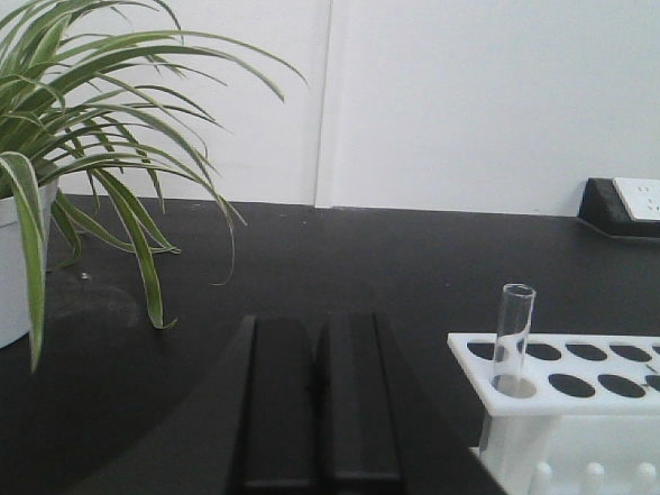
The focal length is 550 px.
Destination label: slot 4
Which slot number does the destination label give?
Slot 4
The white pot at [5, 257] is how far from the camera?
approximately 40.7 centimetres
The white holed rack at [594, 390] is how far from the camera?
approximately 30.7 centimetres
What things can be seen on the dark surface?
Leafy plant in a white pot, white rack with holes, clear tube, black-and-white object
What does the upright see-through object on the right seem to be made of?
It seems to be made of clear glass or clear plastic.
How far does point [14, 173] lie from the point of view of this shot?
approximately 32.0 centimetres
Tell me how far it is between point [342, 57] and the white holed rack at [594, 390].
approximately 60.0 centimetres
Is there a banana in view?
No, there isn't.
